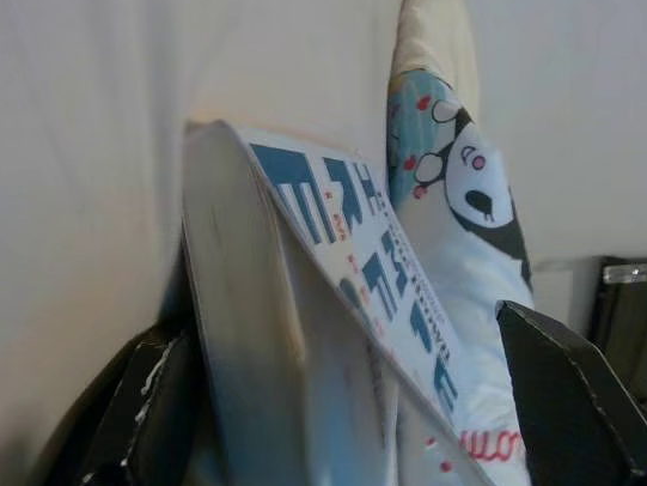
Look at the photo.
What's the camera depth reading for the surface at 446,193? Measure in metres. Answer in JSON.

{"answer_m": 0.435}

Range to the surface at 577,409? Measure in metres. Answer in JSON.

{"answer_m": 0.078}

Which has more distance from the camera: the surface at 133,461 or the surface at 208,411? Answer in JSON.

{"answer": "surface at 208,411"}

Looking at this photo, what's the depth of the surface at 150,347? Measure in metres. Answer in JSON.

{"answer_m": 0.086}

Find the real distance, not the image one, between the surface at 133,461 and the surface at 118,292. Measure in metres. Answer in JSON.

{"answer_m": 0.028}

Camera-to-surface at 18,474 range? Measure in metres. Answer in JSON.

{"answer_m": 0.068}

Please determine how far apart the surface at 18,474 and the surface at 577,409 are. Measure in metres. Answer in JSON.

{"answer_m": 0.084}

